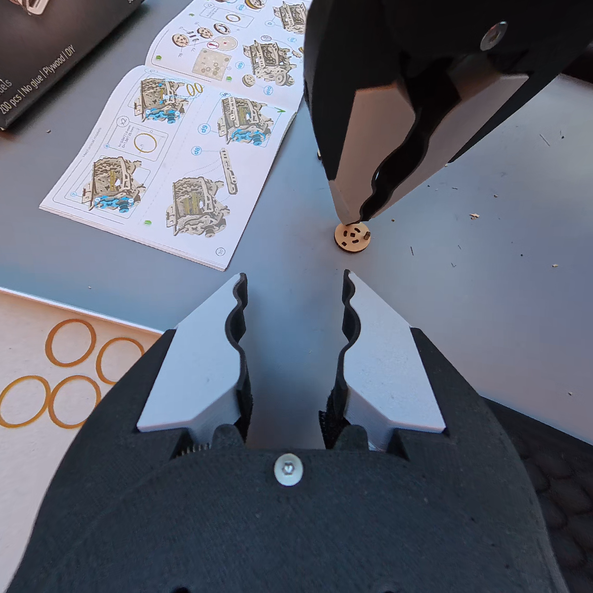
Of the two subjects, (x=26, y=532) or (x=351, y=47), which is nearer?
(x=351, y=47)

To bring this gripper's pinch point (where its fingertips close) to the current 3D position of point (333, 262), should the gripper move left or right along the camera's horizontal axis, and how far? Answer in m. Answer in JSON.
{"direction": "right", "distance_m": 0.027}

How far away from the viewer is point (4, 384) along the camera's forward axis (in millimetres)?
144

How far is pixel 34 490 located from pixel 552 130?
1.476ft

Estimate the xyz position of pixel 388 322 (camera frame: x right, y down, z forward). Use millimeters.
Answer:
(35, 10, 95)

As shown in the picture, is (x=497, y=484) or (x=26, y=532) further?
(x=26, y=532)

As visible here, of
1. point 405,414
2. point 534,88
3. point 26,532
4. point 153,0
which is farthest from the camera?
point 153,0

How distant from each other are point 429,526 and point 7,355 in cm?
22.2

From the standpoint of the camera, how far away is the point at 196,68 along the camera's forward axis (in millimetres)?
217

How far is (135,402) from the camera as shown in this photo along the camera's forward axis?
0.07 metres

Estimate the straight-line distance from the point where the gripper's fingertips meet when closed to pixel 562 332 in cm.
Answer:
18.5

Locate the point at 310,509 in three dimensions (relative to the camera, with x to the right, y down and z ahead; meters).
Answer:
(0.003, 0.038, 0.045)

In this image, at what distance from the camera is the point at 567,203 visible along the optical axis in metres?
0.20

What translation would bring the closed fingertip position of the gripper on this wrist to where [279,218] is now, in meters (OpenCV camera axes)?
(-0.012, -0.043, 0.031)

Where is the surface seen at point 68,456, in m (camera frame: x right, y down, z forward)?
(-0.052, 0.036, 0.057)

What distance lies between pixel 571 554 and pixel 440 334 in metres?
0.11

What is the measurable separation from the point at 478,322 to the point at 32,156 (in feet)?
1.14

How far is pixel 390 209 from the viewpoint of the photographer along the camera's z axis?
19.0 centimetres

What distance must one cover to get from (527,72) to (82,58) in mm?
324

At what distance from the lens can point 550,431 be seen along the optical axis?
0.450 ft

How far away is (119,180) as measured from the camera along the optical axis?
0.610 feet

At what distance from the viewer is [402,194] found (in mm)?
136

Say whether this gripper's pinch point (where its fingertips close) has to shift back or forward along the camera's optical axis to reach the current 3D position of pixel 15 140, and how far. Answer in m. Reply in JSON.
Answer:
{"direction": "forward", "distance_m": 0.039}

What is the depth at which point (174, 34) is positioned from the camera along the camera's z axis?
0.736ft

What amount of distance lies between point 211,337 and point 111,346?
0.346 ft

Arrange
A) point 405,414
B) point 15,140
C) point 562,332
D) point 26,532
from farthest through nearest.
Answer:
point 15,140 > point 562,332 > point 26,532 > point 405,414

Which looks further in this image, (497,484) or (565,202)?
(565,202)
